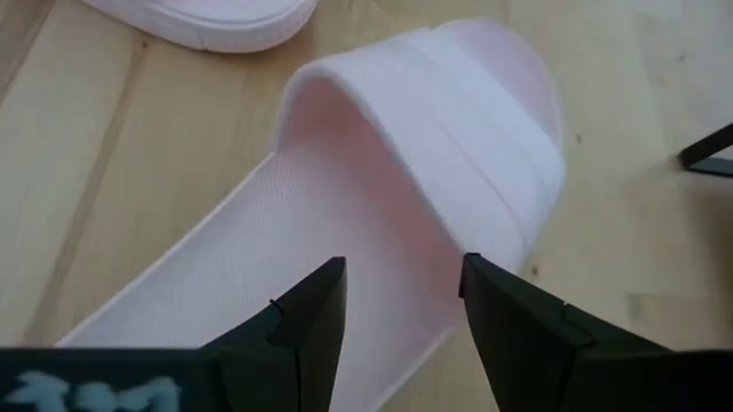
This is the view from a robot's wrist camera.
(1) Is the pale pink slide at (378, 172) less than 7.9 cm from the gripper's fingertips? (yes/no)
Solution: Yes
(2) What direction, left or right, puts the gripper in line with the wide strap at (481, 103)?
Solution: right
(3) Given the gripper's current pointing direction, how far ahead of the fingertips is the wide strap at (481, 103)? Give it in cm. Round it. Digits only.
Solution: 4
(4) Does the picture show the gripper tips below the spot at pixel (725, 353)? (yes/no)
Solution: No
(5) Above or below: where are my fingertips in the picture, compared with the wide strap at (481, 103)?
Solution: Below
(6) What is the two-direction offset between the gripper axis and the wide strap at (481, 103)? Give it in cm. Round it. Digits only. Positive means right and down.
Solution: [3, -4]
